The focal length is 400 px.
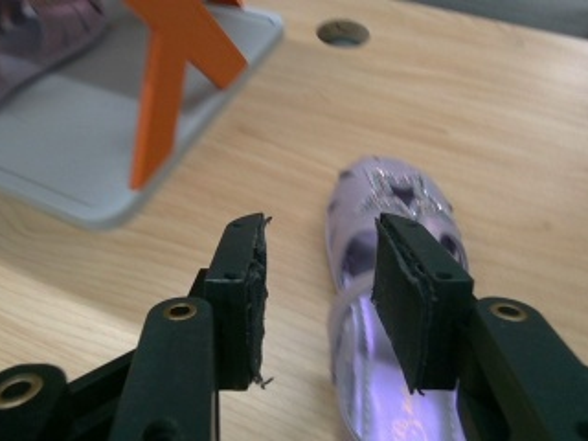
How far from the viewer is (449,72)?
0.337 meters

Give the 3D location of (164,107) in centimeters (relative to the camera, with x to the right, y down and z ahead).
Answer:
(-7.7, -6.7, 23.4)

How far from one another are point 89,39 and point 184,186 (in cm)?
17.1

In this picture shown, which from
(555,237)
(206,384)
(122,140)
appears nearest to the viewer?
(206,384)

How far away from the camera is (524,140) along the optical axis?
11.47 inches

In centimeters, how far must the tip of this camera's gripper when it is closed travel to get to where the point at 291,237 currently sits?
12.5

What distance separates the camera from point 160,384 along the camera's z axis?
0.173 feet

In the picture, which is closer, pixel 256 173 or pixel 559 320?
pixel 559 320

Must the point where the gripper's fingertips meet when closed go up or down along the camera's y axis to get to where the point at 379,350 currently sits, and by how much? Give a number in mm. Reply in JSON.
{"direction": "down", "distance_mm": 41}

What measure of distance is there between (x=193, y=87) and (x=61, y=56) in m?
0.110

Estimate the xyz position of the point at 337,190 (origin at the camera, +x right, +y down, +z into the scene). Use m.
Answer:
(0.025, -0.017, 0.230)

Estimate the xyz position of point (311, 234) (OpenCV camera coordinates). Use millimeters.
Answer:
(10, 8, 239)

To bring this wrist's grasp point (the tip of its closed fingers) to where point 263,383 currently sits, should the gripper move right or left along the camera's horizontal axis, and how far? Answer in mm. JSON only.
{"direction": "left", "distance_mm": 21}

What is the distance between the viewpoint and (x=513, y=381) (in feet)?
0.181

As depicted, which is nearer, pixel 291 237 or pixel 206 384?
pixel 206 384

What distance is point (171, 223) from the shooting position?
0.240m

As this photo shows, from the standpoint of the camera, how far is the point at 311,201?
0.831ft

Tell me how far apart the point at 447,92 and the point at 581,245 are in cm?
15.1

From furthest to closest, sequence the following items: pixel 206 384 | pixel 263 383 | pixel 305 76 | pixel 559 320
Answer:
1. pixel 305 76
2. pixel 559 320
3. pixel 263 383
4. pixel 206 384

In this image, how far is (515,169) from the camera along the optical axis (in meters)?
0.274

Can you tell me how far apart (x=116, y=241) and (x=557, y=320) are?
0.247 m

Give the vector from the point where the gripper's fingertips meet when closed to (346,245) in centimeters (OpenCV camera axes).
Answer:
(1.9, 0.6, 8.6)

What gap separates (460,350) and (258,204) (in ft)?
0.614

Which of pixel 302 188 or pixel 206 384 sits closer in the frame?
pixel 206 384

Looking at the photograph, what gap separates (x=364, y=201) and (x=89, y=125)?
0.201 m

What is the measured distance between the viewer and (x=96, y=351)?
0.639 ft

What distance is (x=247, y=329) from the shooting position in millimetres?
74
